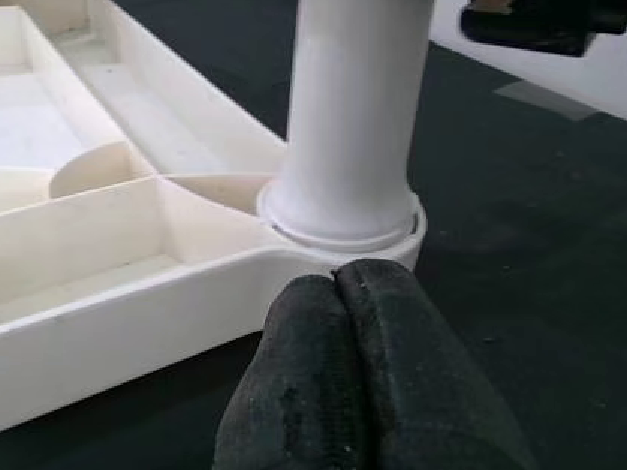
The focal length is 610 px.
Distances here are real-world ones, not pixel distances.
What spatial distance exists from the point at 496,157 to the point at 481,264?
3.71 inches

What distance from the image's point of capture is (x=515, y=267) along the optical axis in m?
0.252

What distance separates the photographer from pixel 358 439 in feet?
0.198

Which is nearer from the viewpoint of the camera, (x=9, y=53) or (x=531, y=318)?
(x=531, y=318)

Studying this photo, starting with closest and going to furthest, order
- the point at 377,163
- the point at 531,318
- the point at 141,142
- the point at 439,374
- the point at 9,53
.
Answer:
the point at 439,374
the point at 377,163
the point at 531,318
the point at 141,142
the point at 9,53

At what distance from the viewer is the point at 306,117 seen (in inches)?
6.60

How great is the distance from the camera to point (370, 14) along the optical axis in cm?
14.0

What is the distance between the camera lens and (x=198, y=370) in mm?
199

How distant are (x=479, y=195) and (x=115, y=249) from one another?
0.559ft

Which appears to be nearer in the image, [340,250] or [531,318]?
[340,250]

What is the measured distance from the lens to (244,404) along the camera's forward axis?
0.220 ft

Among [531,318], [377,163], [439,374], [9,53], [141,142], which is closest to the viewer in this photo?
[439,374]

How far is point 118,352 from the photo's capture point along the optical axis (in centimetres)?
16.7

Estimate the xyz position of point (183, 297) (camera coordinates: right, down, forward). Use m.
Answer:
(-0.036, 0.017, 0.168)

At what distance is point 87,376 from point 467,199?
0.191 meters

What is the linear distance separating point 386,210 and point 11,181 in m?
0.133

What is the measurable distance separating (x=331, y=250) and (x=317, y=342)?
108mm

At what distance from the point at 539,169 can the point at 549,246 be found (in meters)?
0.067

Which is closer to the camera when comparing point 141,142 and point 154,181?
point 154,181

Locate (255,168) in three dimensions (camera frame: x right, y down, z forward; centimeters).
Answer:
(-2.4, -2.7, 25.0)

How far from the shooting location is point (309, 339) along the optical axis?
0.071m

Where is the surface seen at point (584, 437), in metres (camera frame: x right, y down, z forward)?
(0.083, 0.062, 0.189)

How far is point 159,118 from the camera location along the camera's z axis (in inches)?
12.38
